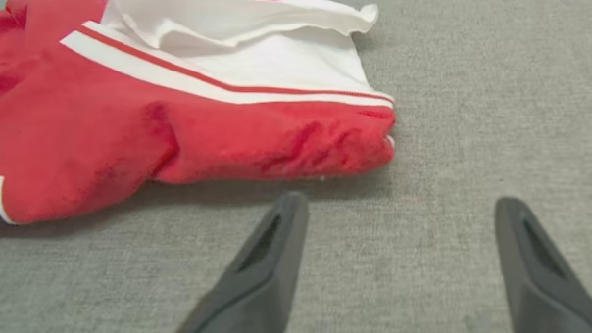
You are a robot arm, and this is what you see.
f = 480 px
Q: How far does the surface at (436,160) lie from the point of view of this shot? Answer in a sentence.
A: From where the picture was taken, the surface at (436,160) is about 7.0 inches away.
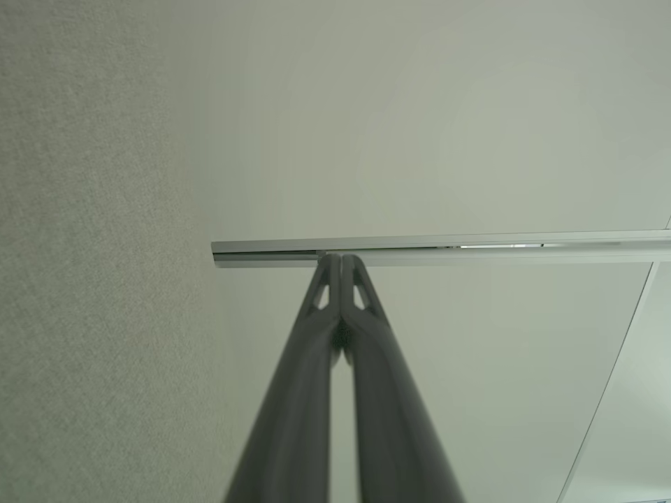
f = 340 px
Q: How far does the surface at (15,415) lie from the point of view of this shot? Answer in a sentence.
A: From where the picture was taken, the surface at (15,415) is about 6.4 inches away.
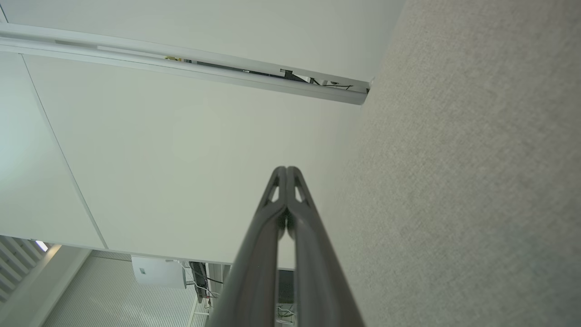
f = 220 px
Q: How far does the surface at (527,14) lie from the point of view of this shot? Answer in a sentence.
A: From where the picture was taken, the surface at (527,14) is about 4.8 inches away.
